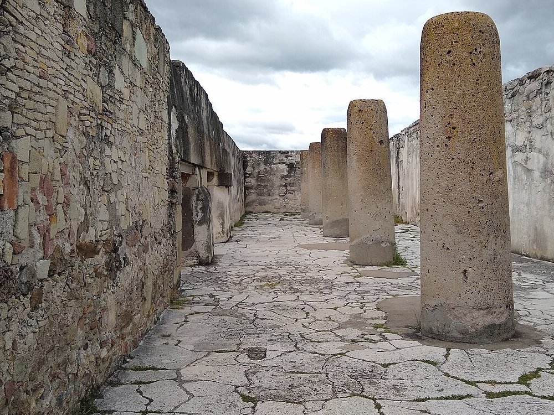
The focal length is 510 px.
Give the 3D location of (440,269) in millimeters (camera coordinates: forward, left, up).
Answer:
(3640, -1177, -449)

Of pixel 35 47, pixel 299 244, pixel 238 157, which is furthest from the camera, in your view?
pixel 238 157

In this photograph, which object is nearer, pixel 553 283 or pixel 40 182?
pixel 40 182

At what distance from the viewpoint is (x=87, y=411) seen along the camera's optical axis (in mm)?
2620

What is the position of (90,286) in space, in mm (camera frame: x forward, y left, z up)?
(2850, 1024, -436)

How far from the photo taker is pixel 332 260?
7.69 m

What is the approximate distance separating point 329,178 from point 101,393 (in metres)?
8.41

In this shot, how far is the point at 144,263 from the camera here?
13.1 feet

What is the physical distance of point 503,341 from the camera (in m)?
3.58

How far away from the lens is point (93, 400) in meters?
2.75

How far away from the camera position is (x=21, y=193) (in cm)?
212

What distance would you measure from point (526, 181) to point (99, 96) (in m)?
6.62

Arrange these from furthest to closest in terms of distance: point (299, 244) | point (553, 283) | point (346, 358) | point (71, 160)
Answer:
point (299, 244) → point (553, 283) → point (346, 358) → point (71, 160)

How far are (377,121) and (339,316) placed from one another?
12.0 feet

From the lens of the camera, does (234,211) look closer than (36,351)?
No

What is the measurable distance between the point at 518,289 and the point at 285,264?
3.15 m

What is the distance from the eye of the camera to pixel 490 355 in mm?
3296

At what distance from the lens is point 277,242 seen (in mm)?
10227

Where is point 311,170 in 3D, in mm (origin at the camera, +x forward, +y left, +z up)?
(14659, -999, 1058)

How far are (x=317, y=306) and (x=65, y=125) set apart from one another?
2.96 meters

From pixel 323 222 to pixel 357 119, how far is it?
3983mm

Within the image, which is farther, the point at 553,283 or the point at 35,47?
the point at 553,283

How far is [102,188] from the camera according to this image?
3063mm
